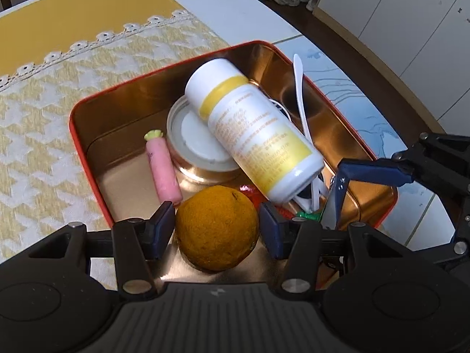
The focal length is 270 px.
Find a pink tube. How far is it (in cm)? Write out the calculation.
Position in the image: (163, 172)
Edge pixels: (150, 171), (173, 164)
Size in pixels = sqrt((173 - 150)^2 + (171 - 164)^2) = 24 px
Real size ≈ 1.8 cm
Distance from the camera = focal length * real size / size in pixels = 270 * 1.8 / 24 = 20.2 cm
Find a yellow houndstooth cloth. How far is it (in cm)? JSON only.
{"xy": [3, 132], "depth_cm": 20.7}
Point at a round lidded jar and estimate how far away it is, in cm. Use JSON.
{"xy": [193, 141], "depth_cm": 20.4}
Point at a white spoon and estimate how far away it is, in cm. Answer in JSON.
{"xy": [299, 86], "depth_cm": 19.4}
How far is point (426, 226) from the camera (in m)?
0.233
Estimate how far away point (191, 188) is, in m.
0.204
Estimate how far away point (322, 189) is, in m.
0.206
